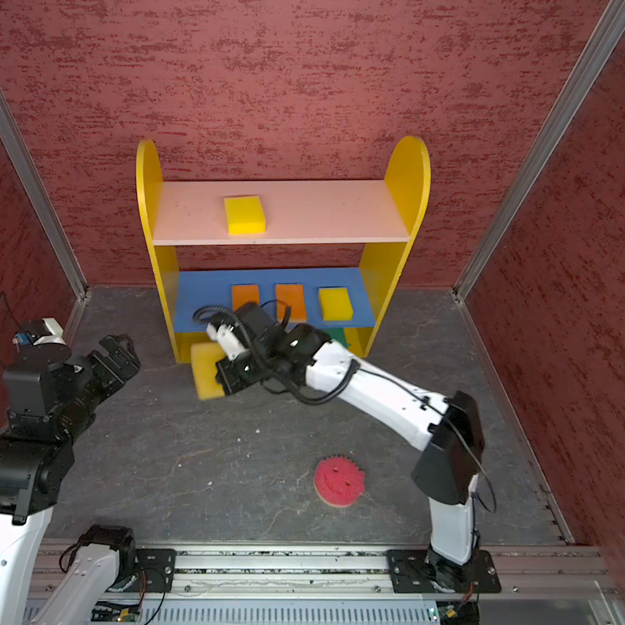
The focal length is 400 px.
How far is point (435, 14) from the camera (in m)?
0.731
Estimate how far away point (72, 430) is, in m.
0.467
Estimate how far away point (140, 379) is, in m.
1.027
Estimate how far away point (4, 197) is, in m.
0.903
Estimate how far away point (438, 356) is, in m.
1.083
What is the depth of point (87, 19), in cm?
74.0
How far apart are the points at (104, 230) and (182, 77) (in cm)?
47.1
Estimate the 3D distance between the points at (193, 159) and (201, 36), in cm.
25.0
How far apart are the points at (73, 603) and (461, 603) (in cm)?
65.8
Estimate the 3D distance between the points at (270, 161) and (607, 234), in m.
0.698
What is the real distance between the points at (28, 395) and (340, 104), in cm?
81.3
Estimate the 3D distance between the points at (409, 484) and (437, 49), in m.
0.888
